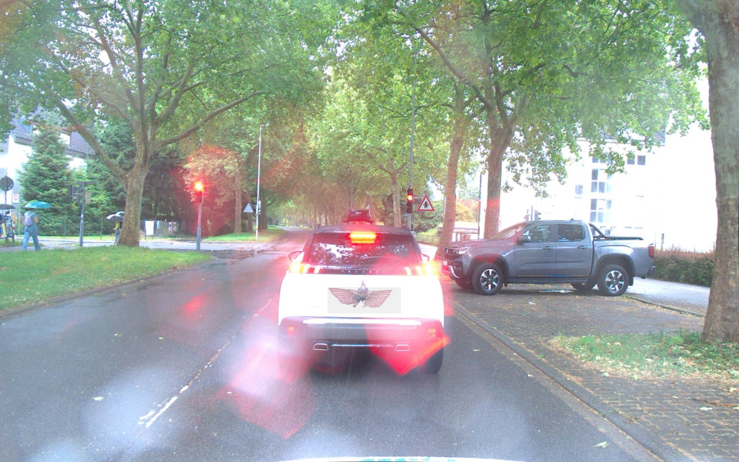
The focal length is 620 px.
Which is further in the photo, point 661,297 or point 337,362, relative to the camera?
point 661,297

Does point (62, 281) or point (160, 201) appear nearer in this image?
point (62, 281)

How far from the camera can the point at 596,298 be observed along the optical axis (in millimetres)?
14879

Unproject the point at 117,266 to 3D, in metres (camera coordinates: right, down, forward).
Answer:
(-7.18, 1.06, 17.29)

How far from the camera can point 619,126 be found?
1962cm

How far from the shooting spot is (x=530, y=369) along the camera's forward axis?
6132mm

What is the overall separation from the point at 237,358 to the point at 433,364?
1943 millimetres

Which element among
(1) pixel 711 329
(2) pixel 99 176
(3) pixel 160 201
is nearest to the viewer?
(1) pixel 711 329

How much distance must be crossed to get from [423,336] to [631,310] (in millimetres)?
7919

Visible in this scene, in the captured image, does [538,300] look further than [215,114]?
No

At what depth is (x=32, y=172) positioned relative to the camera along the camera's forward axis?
156 ft

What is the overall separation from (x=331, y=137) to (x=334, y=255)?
4180 cm

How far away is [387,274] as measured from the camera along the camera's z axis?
615 centimetres

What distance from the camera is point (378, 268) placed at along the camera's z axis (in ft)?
20.1

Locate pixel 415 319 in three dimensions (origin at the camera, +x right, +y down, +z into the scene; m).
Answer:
(0.40, 0.88, 6.20)

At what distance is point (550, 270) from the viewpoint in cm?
1536

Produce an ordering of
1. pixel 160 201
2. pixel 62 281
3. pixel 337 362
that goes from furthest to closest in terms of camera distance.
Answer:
pixel 160 201 > pixel 62 281 > pixel 337 362

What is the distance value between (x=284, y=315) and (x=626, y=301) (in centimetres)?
1036

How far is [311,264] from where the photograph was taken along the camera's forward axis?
248 inches

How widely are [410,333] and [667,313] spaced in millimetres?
7940

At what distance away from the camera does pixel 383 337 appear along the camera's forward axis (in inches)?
242

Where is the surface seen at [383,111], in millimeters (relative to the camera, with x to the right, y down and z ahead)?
(476, -6170, 34696)

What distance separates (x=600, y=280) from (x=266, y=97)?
67.2ft
